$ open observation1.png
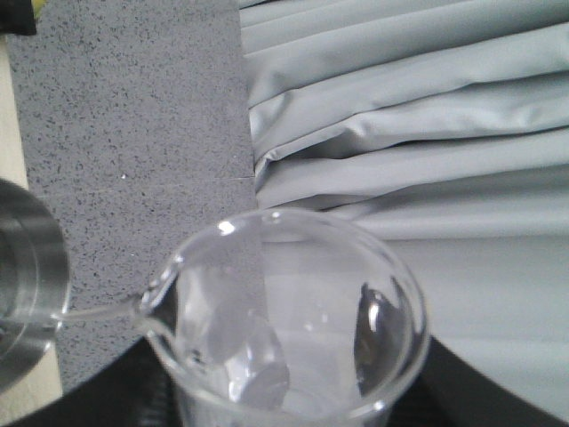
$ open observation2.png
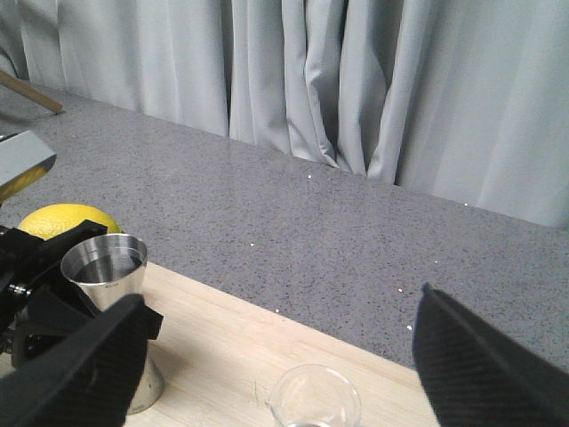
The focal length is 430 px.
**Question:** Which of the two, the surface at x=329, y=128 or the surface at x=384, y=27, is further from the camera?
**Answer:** The surface at x=329, y=128.

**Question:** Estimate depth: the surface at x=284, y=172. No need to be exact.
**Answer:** ~64 centimetres.

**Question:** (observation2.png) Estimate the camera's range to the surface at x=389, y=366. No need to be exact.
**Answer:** ~34 centimetres.

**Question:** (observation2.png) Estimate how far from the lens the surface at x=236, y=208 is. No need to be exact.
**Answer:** ~55 centimetres.

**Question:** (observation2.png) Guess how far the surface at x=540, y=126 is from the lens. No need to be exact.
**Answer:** ~51 centimetres.

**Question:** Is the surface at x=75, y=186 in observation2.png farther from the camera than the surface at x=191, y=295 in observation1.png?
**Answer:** Yes.

